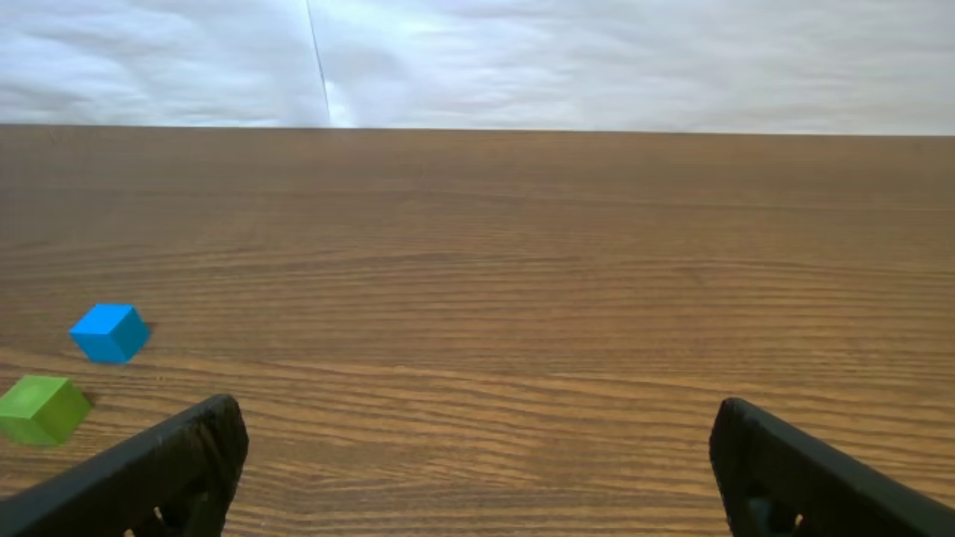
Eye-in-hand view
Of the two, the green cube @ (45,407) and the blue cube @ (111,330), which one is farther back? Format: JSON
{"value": "blue cube"}
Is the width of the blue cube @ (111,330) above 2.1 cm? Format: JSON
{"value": true}
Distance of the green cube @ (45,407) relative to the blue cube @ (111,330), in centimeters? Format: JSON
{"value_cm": 5.9}
